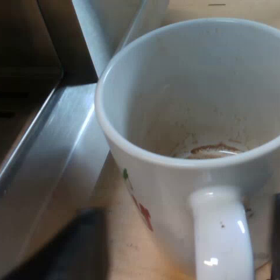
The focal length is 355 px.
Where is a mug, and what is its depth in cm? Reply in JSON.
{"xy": [208, 105], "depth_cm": 18.7}
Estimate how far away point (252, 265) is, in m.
0.11
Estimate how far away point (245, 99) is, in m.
0.18
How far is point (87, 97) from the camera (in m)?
0.20
